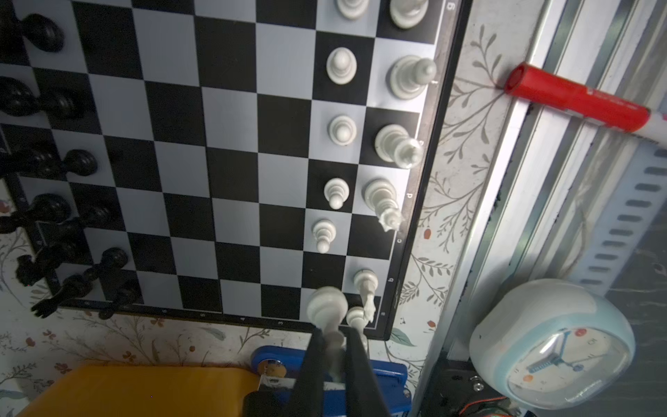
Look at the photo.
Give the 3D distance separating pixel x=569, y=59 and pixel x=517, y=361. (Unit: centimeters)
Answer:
Around 19.0 centimeters.
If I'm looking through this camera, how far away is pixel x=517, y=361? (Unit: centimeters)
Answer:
Around 17.1 centimeters.
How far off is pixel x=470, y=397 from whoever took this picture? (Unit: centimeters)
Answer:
Around 24.0 centimeters.
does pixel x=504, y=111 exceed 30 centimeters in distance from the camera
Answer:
No.
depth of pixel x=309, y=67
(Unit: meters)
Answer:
Around 0.129 meters.
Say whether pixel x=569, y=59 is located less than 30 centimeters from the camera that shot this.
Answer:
Yes.
